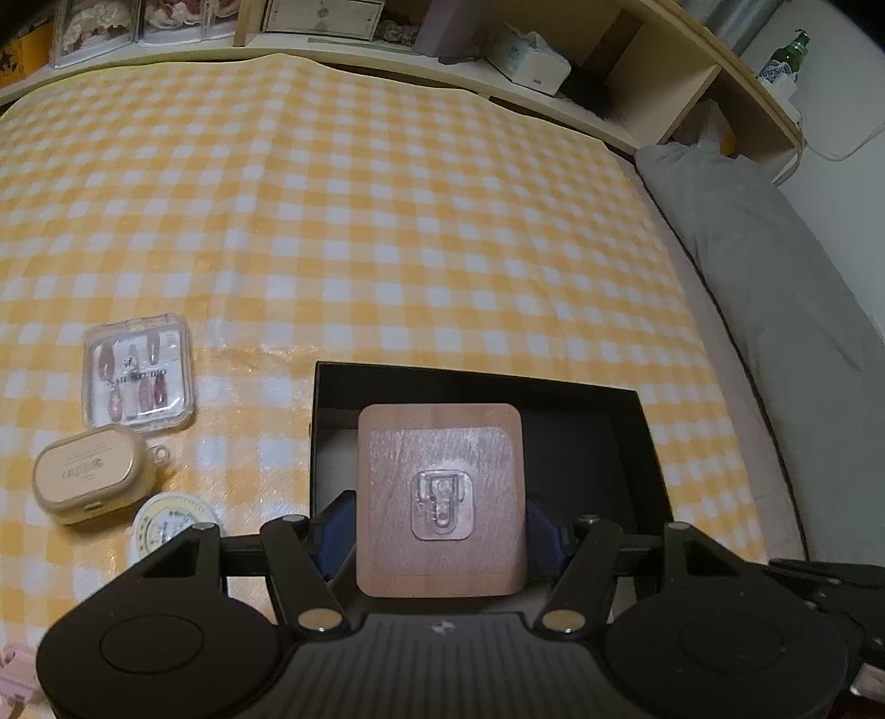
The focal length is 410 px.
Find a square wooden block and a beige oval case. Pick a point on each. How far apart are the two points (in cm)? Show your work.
Square wooden block: pixel (441, 483), depth ≈ 12.5 cm
Beige oval case: pixel (93, 473), depth ≈ 14.3 cm
Difference in the image plane ≈ 16.6 cm
Depth difference = 14.3 - 12.5 = 1.8 cm
Distance = sqrt(difference in the image plane^2 + depth difference^2) = sqrt(16.6^2 + 1.8^2) = 16.7 cm
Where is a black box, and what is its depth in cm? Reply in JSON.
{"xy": [588, 448], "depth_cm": 23.9}
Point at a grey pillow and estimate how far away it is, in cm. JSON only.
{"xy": [723, 230], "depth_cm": 45.9}
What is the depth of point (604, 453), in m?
0.241
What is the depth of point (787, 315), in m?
0.401
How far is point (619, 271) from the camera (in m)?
0.406
